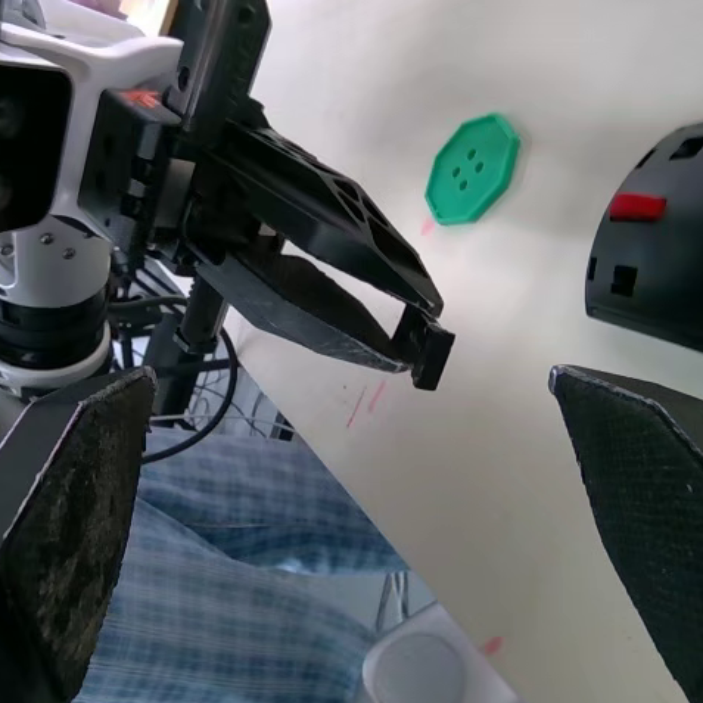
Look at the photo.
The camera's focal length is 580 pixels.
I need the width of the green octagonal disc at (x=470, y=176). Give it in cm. 5 centimeters.
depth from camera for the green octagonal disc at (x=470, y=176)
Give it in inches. 9 inches.
